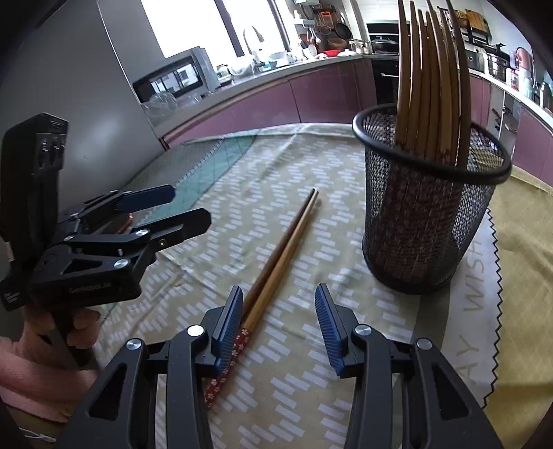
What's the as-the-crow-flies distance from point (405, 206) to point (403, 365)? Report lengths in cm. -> My estimate is 6.9 cm.
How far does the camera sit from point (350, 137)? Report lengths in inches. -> About 10.1 in from the camera.
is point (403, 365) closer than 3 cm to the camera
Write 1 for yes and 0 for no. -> 0
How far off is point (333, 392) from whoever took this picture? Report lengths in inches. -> About 3.8 in.
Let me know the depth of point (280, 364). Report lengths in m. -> Looks like 0.117 m.
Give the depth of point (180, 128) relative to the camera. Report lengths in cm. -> Roughly 57.5 cm.
